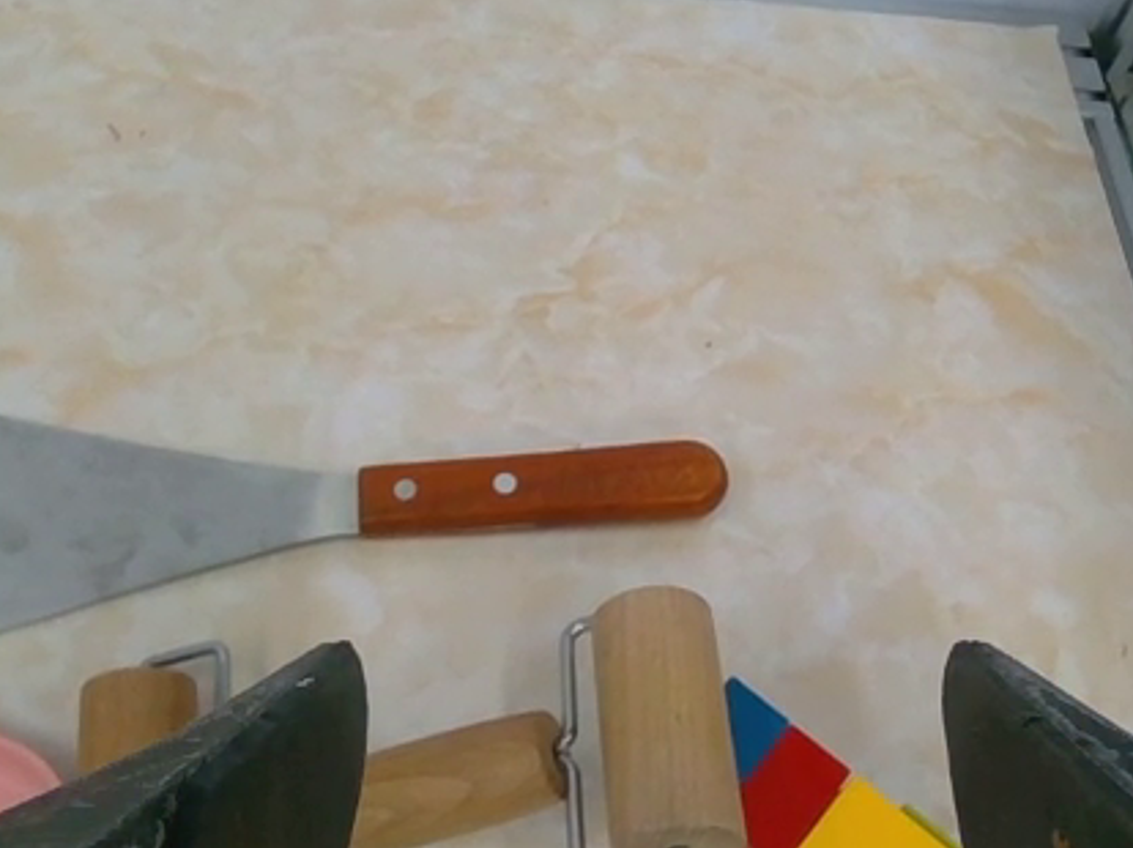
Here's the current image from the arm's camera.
If a robot sorting these two by position mixed up its rule and ordered them left-to-right instead of right-to-left, which comes first, the wooden rolling pin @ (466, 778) or the wooden roller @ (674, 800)?

the wooden rolling pin

Looking from the camera, where would a wedge on the wooden roller stop it from drifting sideways into the wooden rolling pin, right or left?

left

After the wrist spins the camera 180 degrees about its viewing axis, where does the metal scraper blade appear, right or left?

right

